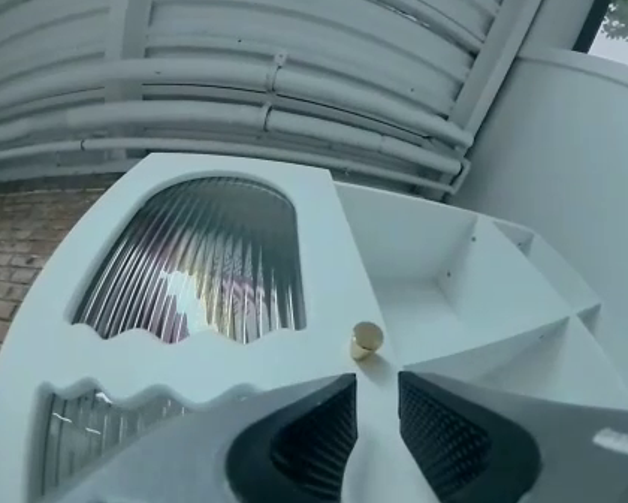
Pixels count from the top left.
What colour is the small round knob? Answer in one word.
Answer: Gold
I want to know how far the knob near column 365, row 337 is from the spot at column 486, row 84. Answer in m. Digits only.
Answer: 1.539
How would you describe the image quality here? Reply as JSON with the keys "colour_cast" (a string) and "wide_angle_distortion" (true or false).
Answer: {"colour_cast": "cool blue-green", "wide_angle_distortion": true}
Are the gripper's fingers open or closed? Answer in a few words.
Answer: Open, with a narrow gap
